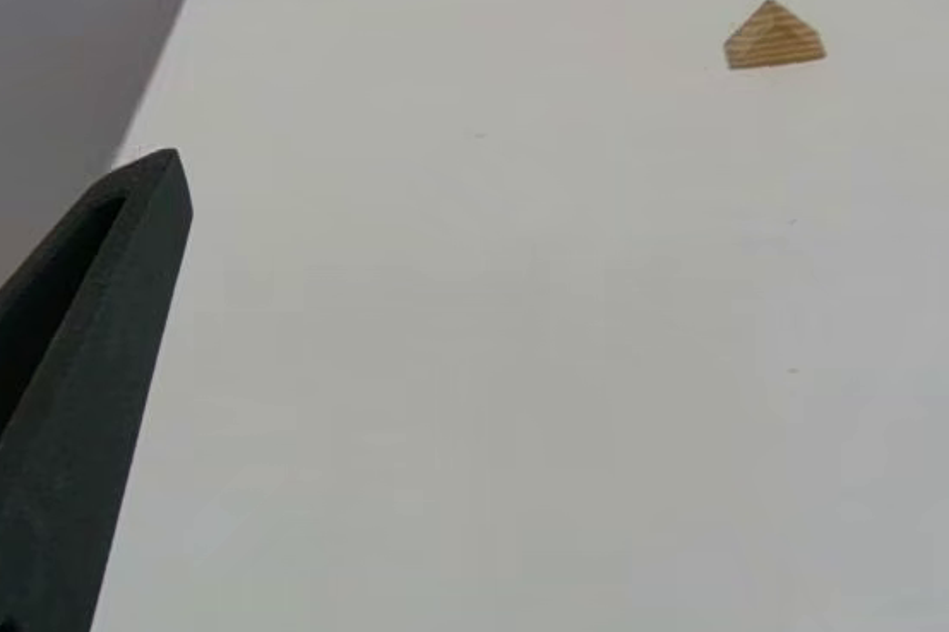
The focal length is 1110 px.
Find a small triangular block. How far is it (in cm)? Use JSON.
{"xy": [769, 40], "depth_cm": 55.1}
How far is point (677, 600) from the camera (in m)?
0.342
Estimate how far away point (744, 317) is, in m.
0.426
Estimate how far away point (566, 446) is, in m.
0.393
